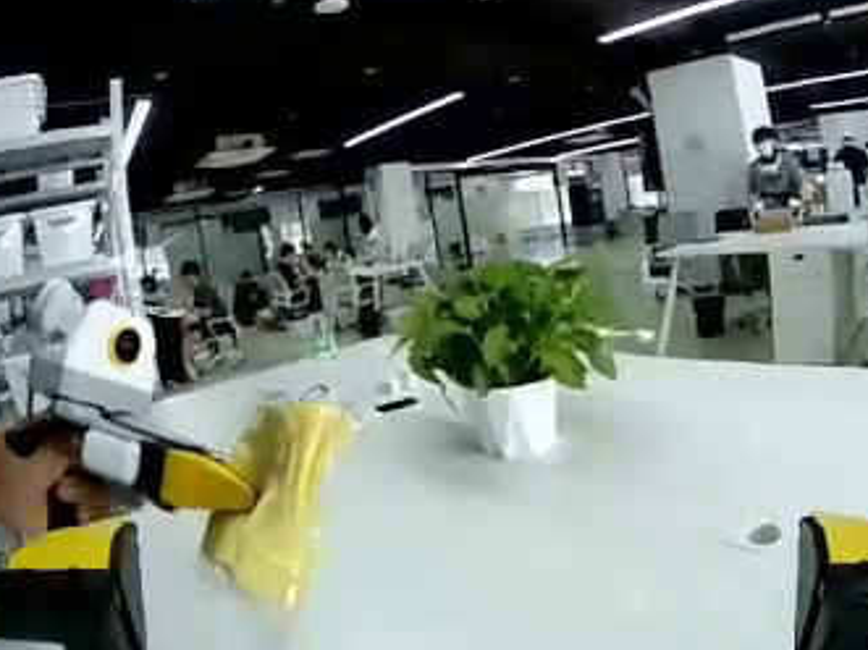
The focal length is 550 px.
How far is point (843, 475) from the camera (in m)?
0.58
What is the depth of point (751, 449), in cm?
72.6
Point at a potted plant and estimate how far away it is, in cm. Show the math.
Position in the image: (510, 328)
Edge pixels: (461, 395), (589, 276)
Apparent span = sqrt((589 - 461)**2 + (395 - 276)**2) = 175 px
Actual span ~ 27.6 cm
Depth = focal length * actual span / apparent span = 550 * 27.6 / 175 = 86.7 cm
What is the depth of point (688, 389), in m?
1.03
